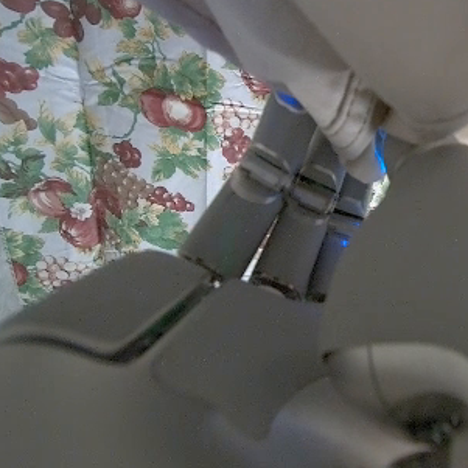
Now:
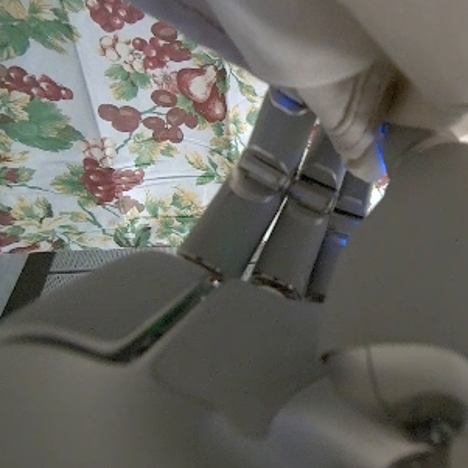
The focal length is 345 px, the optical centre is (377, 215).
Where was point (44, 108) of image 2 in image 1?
[171, 216]
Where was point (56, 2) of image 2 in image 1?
[201, 143]
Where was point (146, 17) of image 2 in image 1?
hidden
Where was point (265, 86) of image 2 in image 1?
hidden
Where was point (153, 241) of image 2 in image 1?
hidden
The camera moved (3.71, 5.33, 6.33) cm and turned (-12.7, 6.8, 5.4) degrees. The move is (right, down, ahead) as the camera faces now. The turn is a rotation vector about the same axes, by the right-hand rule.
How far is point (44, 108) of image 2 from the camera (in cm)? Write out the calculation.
Match in image 1: (171, 216)
Lens distortion: small, but non-square pixels can throw off triangulation
Depth ≈ 50.5 cm
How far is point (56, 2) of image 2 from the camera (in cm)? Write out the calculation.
Match in image 1: (201, 143)
Lens distortion: small, but non-square pixels can throw off triangulation
Depth ≈ 45.1 cm
